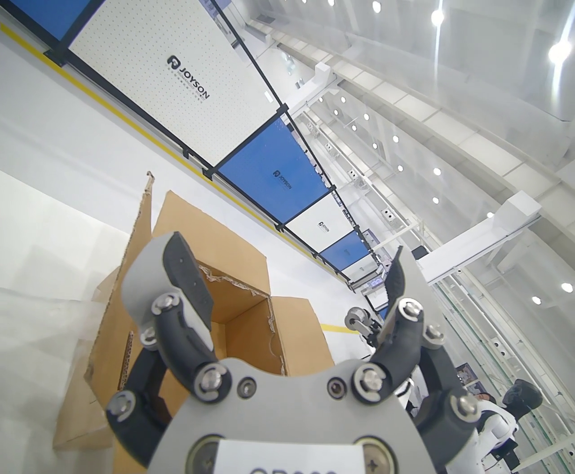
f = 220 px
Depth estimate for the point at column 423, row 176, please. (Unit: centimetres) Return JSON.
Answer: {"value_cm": 844.6}
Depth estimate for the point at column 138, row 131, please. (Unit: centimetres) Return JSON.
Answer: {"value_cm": 183.5}
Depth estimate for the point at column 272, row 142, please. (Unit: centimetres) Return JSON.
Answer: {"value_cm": 256.1}
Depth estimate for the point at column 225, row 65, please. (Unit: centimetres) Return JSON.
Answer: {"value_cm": 182.4}
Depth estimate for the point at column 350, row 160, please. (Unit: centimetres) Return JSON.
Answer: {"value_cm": 919.7}
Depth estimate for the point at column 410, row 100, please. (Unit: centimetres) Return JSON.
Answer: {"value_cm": 759.4}
